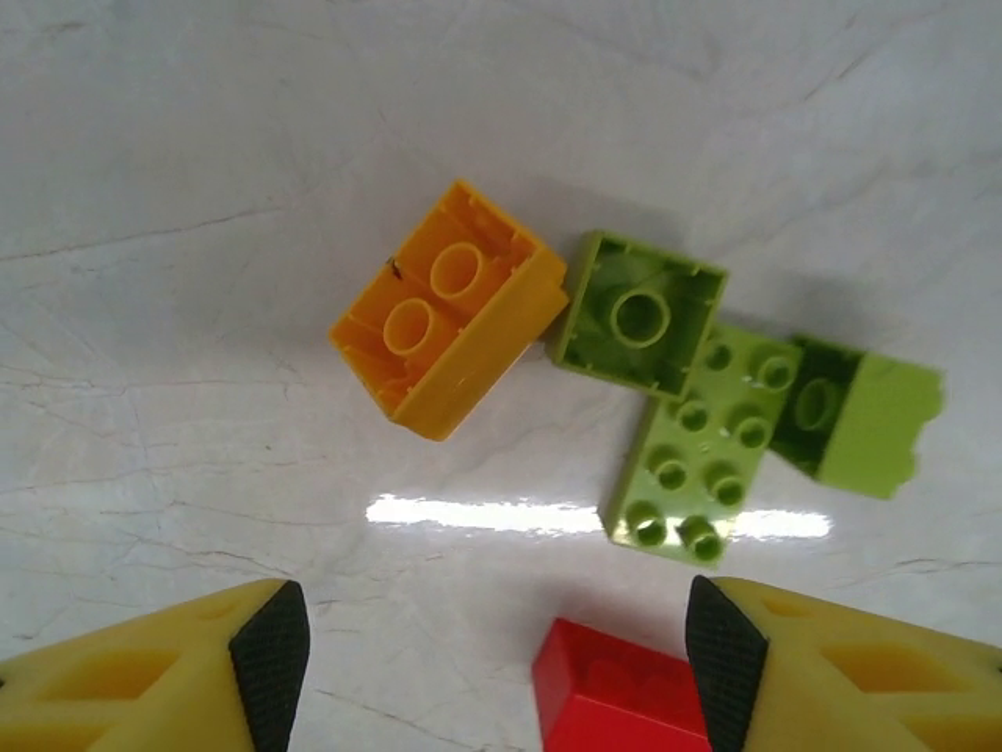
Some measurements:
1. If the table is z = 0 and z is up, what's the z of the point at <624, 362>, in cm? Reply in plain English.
Its height is 1.8 cm.
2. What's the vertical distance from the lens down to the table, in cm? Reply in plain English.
It's 15.8 cm up.
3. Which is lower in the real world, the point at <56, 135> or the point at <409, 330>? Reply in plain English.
The point at <56, 135> is lower.
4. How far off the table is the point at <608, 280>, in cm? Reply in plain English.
It's 1.6 cm up.
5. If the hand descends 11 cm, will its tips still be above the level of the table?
no
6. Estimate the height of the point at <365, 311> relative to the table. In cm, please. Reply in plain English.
Its height is 1.6 cm.
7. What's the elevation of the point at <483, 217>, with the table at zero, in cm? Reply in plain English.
Its height is 2.4 cm.
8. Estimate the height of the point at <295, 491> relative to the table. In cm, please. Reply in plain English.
It's 0.0 cm up.
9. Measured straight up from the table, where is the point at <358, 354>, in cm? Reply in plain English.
It's 2.2 cm up.
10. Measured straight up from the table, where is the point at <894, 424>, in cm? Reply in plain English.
Its height is 3.1 cm.
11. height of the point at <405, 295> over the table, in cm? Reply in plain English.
Its height is 1.7 cm.
